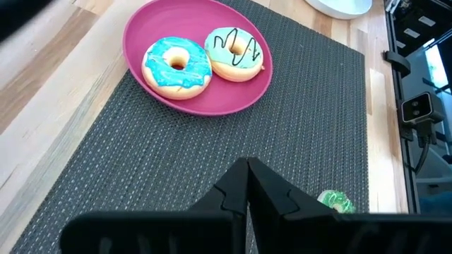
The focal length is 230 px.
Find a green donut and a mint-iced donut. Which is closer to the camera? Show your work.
Green donut: at (333, 198), depth ≈ 27.6 cm
Mint-iced donut: at (233, 48), depth ≈ 31.6 cm
Comparison: 27.6 < 31.6
Closer to the camera: green donut
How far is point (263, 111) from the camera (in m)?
0.319
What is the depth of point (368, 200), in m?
0.311
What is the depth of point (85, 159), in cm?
23.1
